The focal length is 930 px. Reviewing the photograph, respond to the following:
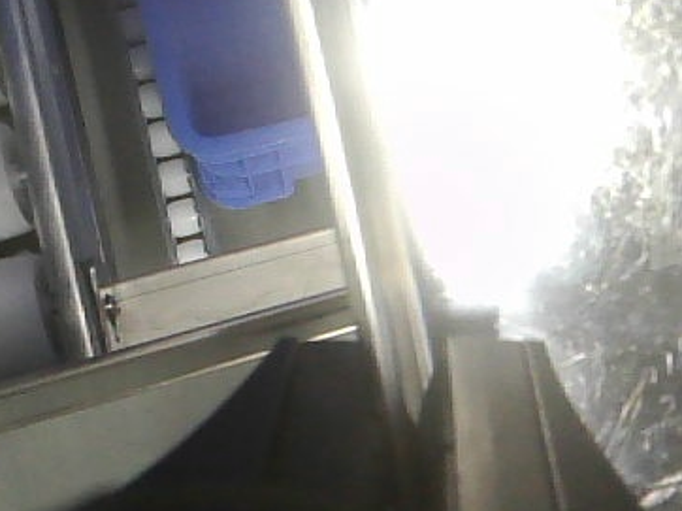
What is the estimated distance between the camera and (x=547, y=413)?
0.10 meters

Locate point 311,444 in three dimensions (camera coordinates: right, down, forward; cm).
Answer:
(-0.3, 1.9, 9.6)

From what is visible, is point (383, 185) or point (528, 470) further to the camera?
point (383, 185)

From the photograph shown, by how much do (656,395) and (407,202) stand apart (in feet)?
0.18

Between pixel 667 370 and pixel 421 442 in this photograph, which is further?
pixel 667 370

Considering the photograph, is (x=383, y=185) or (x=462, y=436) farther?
(x=383, y=185)

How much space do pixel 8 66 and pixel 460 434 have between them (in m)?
0.21

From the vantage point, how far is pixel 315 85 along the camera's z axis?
0.411 ft

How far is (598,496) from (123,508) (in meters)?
0.04

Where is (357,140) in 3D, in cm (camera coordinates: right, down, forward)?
(0.2, -1.6, 12.6)

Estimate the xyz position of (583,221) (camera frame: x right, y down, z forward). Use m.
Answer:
(0.039, -0.005, 0.148)

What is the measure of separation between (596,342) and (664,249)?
0.74 inches

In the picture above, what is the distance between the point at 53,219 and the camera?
0.26 meters

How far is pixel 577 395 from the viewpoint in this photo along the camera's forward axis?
0.512 ft

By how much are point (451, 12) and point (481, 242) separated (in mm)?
36

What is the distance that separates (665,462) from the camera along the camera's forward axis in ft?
0.53

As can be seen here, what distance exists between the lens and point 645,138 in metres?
0.15

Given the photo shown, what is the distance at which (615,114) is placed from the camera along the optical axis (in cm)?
14.4

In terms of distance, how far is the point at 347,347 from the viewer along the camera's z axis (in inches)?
4.53

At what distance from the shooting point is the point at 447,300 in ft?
0.46
